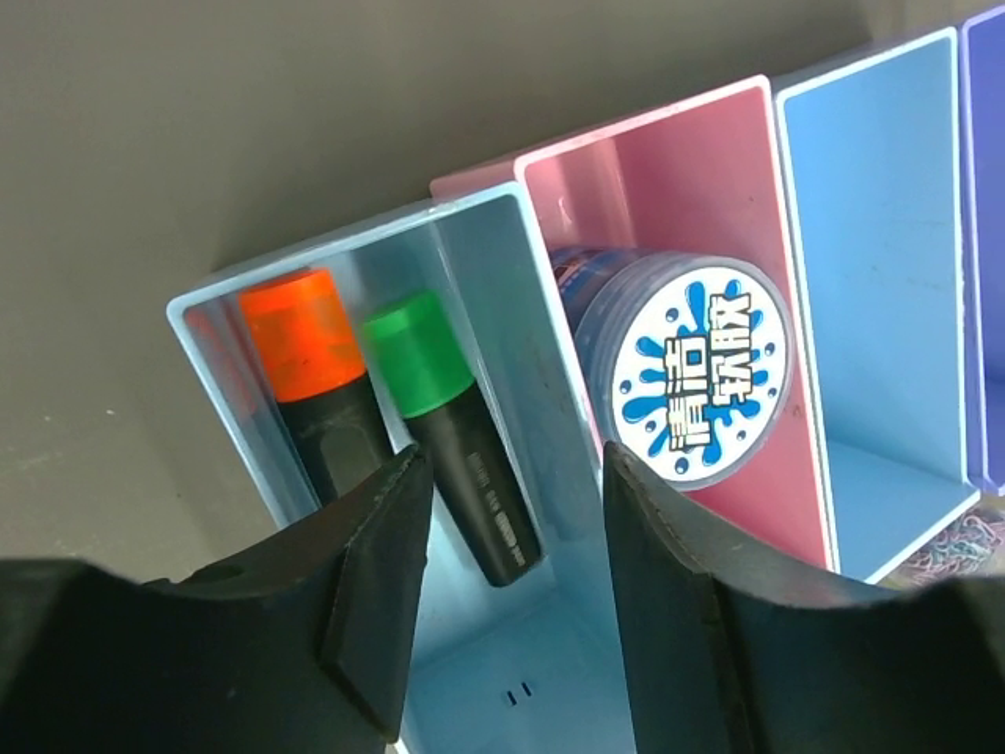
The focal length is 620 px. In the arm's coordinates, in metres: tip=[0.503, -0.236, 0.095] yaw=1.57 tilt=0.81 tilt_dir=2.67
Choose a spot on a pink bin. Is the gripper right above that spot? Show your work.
Pink bin: at (682, 176)
Where the gripper would land: (451, 416)
Offset right in the image ≈ 0.070 m
Offset up in the image ≈ 0.072 m
Image right, in the arm's axes = (cos(yaw), sin(yaw)) = (cos(1.57), sin(1.57)) = (0.001, 1.000)
Image up, in the arm's axes = (-sin(yaw), cos(yaw)) = (-1.000, 0.001)
Move = offset right × image right + offset up × image up = 0.070 × (0.001, 1.000) + 0.072 × (-1.000, 0.001) = (-0.072, 0.070) m
Target = tip + move = (0.503, -0.236) + (-0.072, 0.070) = (0.431, -0.166) m
Length of the move = √((-0.072)² + 0.070²) = 0.100 m
Lined up (within 0.02 m)? 0.100 ≥ 0.02, so no
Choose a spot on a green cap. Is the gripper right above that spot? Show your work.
Green cap: at (410, 338)
Where the gripper would land: (451, 416)
Offset right in the image ≈ -0.012 m
Offset up in the image ≈ 0.025 m
Image right, in the arm's axes = (cos(yaw), sin(yaw)) = (cos(1.57), sin(1.57)) = (0.001, 1.000)
Image up, in the arm's axes = (-sin(yaw), cos(yaw)) = (-1.000, 0.001)
Move = offset right × image right + offset up × image up = -0.012 × (0.001, 1.000) + 0.025 × (-1.000, 0.001) = (-0.025, -0.012) m
Target = tip + move = (0.503, -0.236) + (-0.025, -0.012) = (0.478, -0.248) m
Length of the move = √((-0.025)² + (-0.012)²) = 0.028 m
Lined up (within 0.02 m)? 0.028 ≥ 0.02, so no
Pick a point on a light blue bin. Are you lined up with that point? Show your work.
Light blue bin: at (867, 121)
Where the gripper would land: (451, 416)
Offset right in the image ≈ 0.140 m
Offset up in the image ≈ 0.093 m
Image right, in the arm's axes = (cos(yaw), sin(yaw)) = (cos(1.57), sin(1.57)) = (0.001, 1.000)
Image up, in the arm's axes = (-sin(yaw), cos(yaw)) = (-1.000, 0.001)
Move = offset right × image right + offset up × image up = 0.140 × (0.001, 1.000) + 0.093 × (-1.000, 0.001) = (-0.093, 0.140) m
Target = tip + move = (0.503, -0.236) + (-0.093, 0.140) = (0.410, -0.096) m
Length of the move = √((-0.093)² + 0.140²) = 0.168 m
Lined up (within 0.02 m)? 0.168 ≥ 0.02, so no
